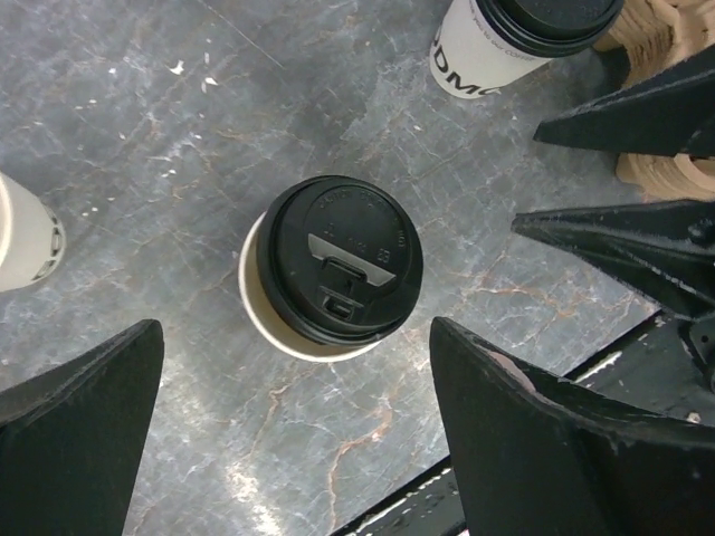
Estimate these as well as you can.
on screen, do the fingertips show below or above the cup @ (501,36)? below
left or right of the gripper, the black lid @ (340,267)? right
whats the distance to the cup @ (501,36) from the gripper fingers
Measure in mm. 224 mm
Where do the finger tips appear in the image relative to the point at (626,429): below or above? above
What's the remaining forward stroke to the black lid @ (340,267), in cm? 6.9 cm
